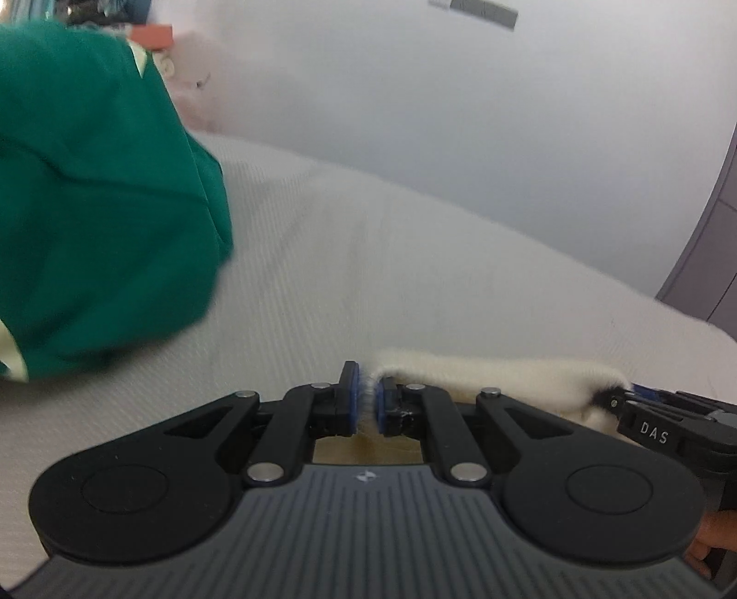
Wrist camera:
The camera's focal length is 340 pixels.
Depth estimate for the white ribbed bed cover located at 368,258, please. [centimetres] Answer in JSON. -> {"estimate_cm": 26.9}
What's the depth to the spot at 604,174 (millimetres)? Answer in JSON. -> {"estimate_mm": 1159}
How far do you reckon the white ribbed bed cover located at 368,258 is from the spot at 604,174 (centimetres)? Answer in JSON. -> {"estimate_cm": 144.5}
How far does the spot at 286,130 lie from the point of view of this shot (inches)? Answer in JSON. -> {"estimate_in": 49.5}
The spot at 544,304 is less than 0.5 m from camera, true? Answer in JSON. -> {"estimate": true}
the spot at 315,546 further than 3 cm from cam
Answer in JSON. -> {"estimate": true}
